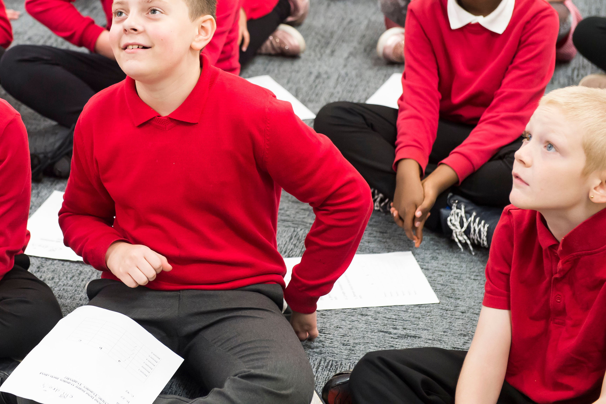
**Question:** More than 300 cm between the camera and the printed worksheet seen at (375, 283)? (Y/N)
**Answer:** N

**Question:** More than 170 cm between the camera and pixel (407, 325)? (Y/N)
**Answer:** Y

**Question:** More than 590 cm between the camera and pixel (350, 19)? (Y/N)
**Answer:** N

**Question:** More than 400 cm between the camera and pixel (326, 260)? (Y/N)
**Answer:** N

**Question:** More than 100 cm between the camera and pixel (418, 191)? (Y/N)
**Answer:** Y

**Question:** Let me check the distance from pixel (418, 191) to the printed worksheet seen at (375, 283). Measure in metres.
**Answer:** ~0.222 m

